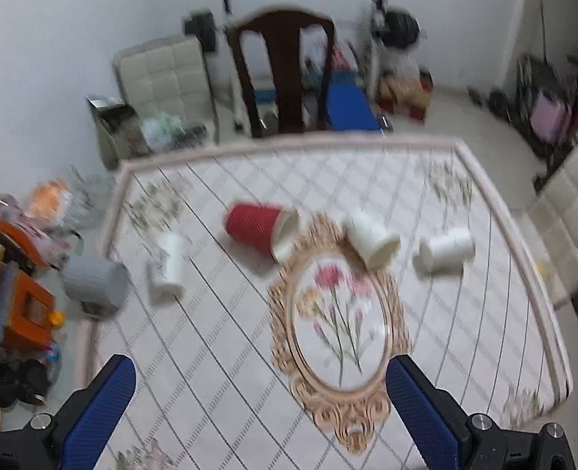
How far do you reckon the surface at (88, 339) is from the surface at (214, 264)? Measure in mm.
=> ~273 mm
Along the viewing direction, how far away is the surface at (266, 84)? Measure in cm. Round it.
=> ~223 cm
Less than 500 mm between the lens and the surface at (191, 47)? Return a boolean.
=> false
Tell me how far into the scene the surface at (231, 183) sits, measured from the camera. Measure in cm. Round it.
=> ~64 cm
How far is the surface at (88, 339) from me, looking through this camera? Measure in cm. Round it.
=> ~43 cm
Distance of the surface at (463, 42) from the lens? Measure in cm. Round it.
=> ~205 cm
